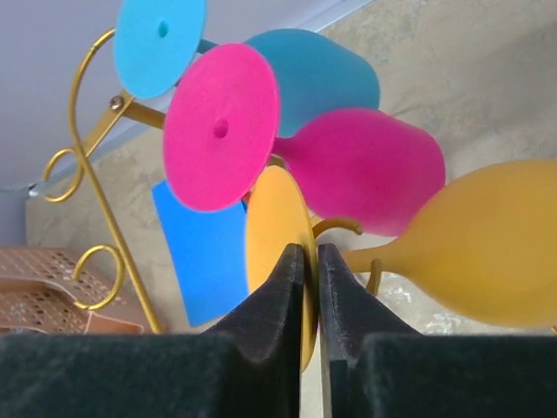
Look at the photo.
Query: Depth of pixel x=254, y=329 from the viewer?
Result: Roughly 0.08 m
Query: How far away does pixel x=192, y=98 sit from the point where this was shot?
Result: Roughly 0.22 m
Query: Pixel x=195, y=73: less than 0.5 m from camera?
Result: Yes
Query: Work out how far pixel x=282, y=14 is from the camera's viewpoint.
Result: Roughly 0.59 m
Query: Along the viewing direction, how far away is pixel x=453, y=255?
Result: Roughly 0.17 m
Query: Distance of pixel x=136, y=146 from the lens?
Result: Roughly 0.81 m
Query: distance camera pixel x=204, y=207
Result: Roughly 0.20 m
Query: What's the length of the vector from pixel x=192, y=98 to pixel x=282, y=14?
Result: Roughly 0.43 m
